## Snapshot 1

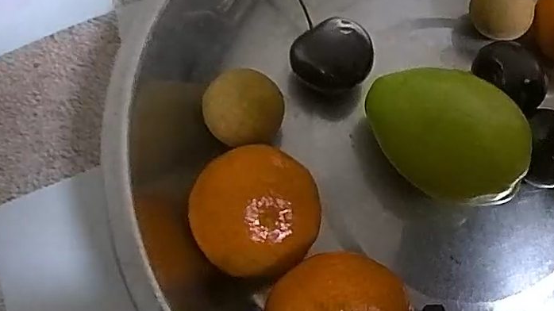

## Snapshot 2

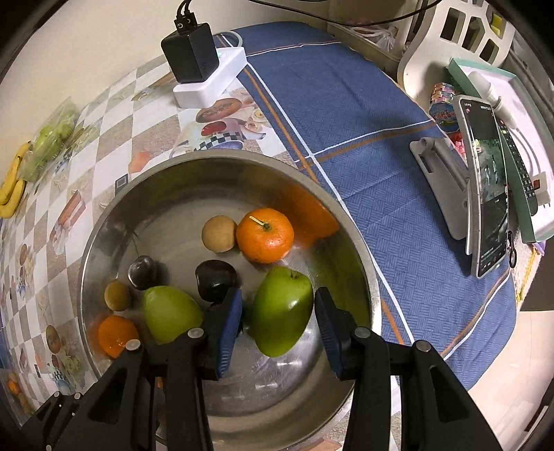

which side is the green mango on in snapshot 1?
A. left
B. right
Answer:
B.
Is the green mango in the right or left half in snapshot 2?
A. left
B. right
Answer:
A.
